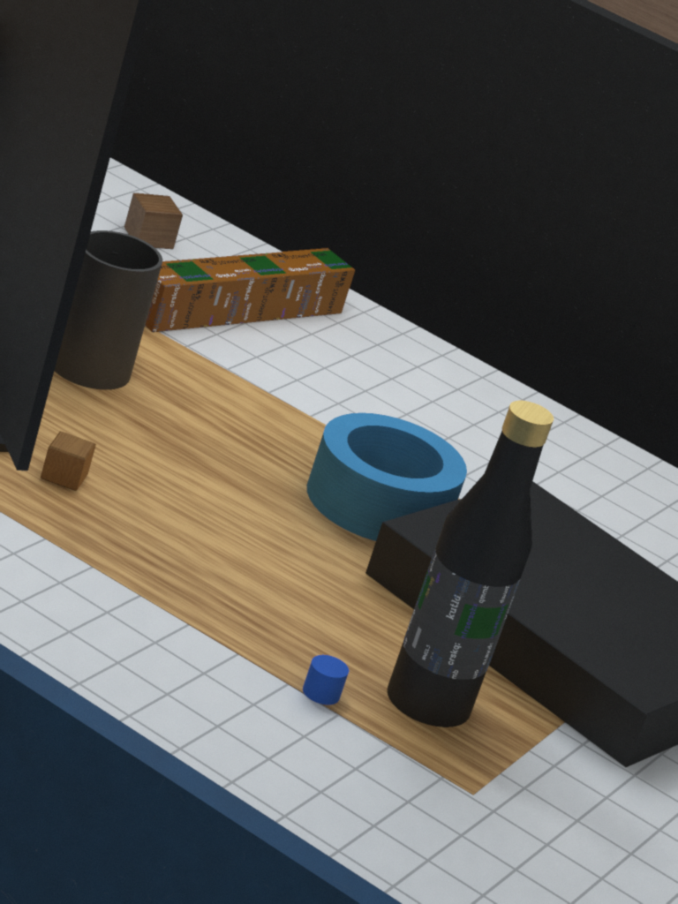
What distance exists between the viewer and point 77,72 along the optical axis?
174.8 centimetres

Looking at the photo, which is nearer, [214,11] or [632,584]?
[632,584]

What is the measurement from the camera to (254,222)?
8.775 ft

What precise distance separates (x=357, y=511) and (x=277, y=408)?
181mm

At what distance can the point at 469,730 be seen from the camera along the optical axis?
1.88 metres

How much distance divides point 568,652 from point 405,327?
56.8 centimetres

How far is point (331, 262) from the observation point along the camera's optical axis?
237.8 centimetres

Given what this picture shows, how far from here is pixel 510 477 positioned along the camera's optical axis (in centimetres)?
179.5

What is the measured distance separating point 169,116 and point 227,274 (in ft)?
1.46

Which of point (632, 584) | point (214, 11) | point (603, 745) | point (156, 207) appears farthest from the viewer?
point (214, 11)

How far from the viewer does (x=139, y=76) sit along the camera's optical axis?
2703 millimetres

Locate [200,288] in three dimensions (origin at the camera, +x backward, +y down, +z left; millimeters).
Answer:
(-2273, -134, 113)

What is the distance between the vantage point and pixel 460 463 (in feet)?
6.92

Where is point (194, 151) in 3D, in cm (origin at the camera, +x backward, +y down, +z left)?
(-269.1, -29.2, 14.0)

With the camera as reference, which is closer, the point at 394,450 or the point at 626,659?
the point at 626,659

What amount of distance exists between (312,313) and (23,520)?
0.50 meters

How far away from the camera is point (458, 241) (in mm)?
2556
